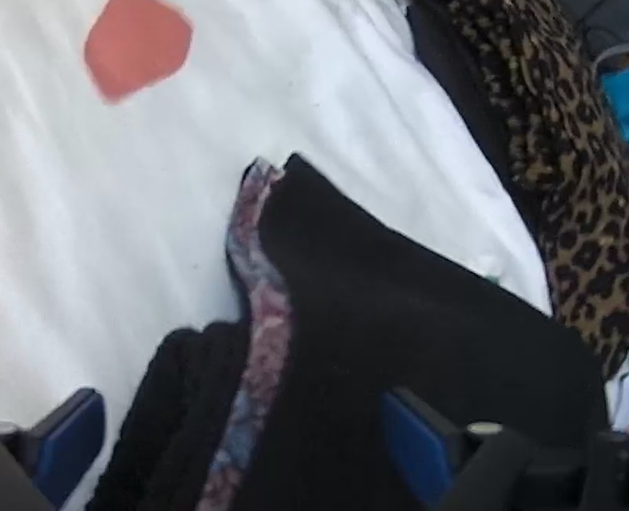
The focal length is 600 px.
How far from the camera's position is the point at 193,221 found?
213 millimetres

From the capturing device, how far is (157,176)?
0.213 metres

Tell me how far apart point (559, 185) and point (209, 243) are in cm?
21.7

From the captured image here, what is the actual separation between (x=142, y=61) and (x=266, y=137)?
0.064m

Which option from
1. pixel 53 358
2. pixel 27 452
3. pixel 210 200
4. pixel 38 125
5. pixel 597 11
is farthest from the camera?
pixel 597 11

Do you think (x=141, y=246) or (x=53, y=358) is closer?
(x=53, y=358)

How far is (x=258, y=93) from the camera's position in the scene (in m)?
0.270

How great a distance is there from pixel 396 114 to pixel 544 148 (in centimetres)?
9.5

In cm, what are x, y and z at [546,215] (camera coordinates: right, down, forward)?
(13.9, -2.4, 33.3)

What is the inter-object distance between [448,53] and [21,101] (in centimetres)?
28.3

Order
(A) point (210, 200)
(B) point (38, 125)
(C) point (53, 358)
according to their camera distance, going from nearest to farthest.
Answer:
(C) point (53, 358)
(B) point (38, 125)
(A) point (210, 200)

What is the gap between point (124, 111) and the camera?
217 millimetres

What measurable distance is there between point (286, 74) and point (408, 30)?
0.493 feet

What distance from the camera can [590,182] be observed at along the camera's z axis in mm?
329

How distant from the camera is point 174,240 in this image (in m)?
0.204

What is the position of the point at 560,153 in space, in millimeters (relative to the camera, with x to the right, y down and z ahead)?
(144, -58, 319)

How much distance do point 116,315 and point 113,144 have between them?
0.224 ft

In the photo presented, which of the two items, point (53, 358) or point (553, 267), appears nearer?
point (53, 358)

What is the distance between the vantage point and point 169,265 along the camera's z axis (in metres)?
0.198

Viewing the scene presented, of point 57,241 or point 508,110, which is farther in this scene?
point 508,110

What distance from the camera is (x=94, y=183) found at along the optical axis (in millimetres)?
194

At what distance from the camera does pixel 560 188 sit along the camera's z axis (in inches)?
12.72

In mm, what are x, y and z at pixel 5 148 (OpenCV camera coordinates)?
(-103, -37, 177)
